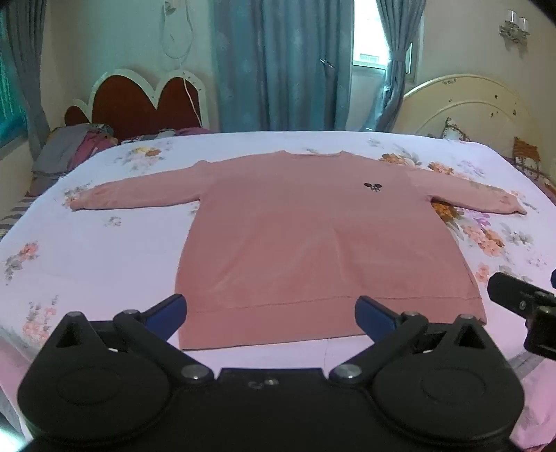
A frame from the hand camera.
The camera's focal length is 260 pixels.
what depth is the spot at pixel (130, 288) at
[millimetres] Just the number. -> 349
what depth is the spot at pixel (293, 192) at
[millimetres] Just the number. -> 539
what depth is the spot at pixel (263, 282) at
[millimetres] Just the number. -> 358
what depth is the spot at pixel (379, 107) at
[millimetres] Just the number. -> 1425
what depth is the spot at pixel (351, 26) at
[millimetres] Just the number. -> 1085
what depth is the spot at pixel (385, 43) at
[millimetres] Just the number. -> 1161
